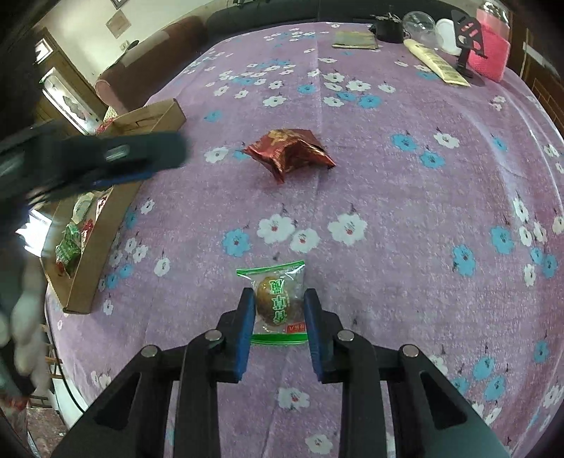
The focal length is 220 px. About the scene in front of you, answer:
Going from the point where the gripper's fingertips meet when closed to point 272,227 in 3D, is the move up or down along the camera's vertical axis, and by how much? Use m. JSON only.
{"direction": "up", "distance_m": 0.044}

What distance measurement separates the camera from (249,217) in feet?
0.532

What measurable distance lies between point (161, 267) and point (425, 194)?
22.0cm

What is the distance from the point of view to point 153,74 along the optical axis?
894 mm

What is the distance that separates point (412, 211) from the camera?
0.427 feet

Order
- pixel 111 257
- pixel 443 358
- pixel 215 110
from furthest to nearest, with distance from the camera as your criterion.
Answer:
pixel 215 110
pixel 111 257
pixel 443 358

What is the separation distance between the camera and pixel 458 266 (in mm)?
107

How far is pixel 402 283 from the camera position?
11.5 centimetres

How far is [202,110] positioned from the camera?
0.255 m

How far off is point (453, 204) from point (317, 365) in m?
0.146

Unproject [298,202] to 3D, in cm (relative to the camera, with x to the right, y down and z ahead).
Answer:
(1.4, -2.6, 15.6)

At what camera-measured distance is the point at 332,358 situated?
6.9 cm

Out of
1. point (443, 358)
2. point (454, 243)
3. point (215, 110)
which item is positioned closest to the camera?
point (443, 358)

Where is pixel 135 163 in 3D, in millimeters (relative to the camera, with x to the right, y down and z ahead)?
(-58, -30, 69)

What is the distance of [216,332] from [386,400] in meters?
0.107

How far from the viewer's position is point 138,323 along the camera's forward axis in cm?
15.1

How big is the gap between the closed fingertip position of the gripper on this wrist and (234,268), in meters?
0.041

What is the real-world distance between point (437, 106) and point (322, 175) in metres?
0.173

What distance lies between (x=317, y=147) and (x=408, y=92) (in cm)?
16.2

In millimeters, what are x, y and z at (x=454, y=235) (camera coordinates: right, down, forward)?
(121, -2, 115)

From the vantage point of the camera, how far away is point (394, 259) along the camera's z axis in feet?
0.402

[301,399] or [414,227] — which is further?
[414,227]

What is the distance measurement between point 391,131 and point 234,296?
188mm

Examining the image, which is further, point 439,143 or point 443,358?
point 439,143

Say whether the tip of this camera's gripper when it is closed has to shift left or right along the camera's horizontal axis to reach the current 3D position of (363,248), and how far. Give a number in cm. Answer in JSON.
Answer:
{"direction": "right", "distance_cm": 5.2}

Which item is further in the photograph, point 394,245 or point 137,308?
point 137,308

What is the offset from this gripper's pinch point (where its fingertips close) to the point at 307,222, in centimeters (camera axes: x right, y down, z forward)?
(1.8, -4.7, 1.9)
